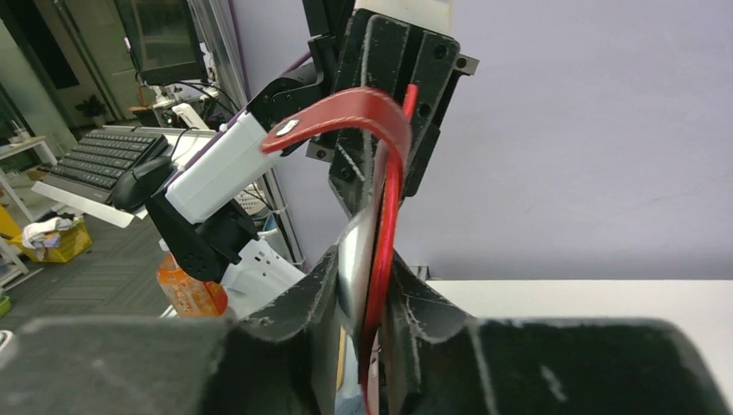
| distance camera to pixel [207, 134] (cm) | 61.9 |
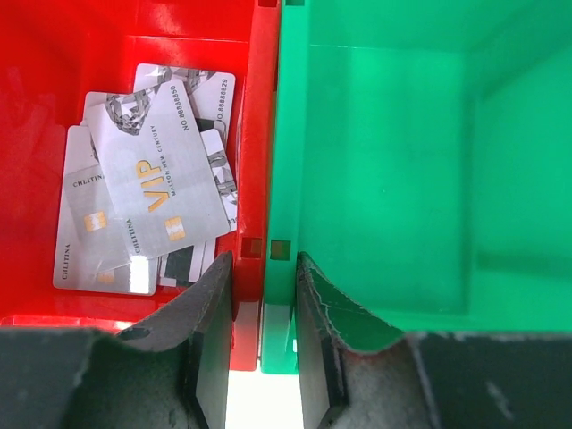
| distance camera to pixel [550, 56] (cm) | 17.1 |
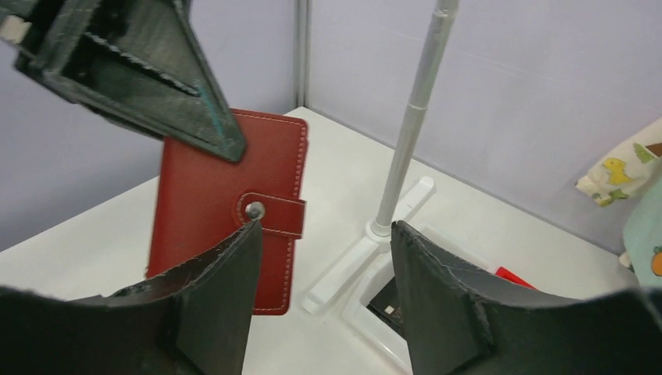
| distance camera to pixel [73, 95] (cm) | 14.5 |
